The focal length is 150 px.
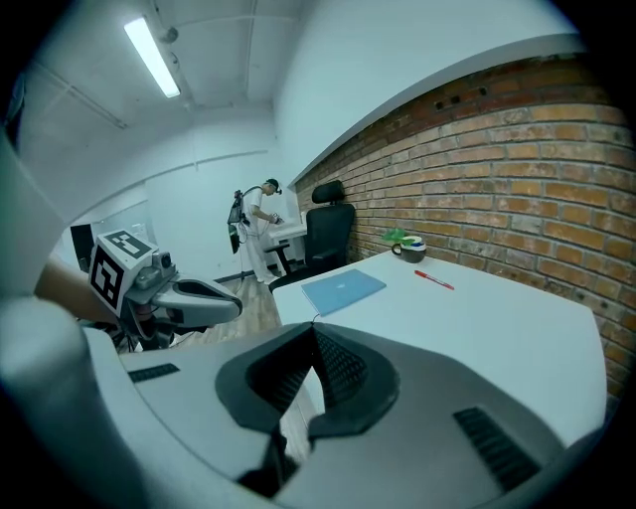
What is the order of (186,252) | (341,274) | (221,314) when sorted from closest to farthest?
1. (221,314)
2. (341,274)
3. (186,252)

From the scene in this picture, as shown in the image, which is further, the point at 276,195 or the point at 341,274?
the point at 276,195

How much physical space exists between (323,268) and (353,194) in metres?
0.618

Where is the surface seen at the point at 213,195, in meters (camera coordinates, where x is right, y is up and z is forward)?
(-1.683, 0.898, 2.122)

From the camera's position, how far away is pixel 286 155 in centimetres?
198.3

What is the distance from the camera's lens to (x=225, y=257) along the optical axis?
240.2 cm

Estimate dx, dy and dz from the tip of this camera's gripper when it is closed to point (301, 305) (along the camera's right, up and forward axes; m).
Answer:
(-0.031, -0.100, 0.289)

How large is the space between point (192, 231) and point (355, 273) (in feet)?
9.000

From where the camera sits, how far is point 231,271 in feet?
8.157

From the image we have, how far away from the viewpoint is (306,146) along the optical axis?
52.06 inches

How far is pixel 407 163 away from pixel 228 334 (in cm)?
193.1

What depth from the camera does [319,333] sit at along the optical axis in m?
0.094

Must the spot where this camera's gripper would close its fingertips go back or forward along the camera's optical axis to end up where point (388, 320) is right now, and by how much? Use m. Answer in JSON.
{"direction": "forward", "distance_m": 0.180}

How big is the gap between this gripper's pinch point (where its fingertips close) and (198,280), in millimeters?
173

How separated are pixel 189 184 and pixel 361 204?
104.86 inches

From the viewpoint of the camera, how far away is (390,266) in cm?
52.5

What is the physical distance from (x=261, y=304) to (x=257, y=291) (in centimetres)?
36.8

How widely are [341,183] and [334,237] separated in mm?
464

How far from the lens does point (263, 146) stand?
2240 mm

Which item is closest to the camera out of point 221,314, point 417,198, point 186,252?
point 221,314

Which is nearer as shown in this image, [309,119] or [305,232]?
[309,119]

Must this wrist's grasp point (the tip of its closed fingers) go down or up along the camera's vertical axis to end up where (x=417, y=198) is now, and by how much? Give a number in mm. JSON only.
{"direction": "up", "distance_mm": 304}

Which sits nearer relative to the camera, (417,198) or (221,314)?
(221,314)

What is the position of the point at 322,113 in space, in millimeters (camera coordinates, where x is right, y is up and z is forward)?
(55, 1046, 922)

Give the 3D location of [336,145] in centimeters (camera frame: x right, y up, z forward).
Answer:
(15.7, 77.8, 98.6)

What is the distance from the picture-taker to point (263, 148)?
2.248m

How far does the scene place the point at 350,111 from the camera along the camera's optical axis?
0.673 metres
